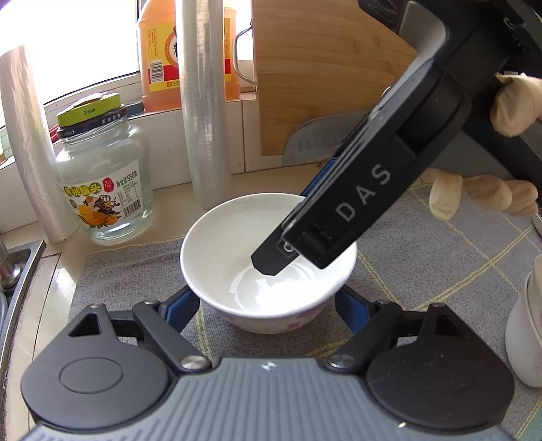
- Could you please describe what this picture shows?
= A black gripper is reaching into a white bowl above a grey mat on a counter, with a glass jar, an orange bottle and a wooden board behind it.
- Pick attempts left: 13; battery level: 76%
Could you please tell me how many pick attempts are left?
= 13 pick attempts
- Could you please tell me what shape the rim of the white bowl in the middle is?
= The rim of the bowl is round.
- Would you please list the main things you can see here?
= I can see a white bowl, a black gripper, a glass jar with a green lid, an orange bottle, a wooden board and a grey mat.
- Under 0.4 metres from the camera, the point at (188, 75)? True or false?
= true
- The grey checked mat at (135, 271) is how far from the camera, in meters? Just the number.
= 0.206
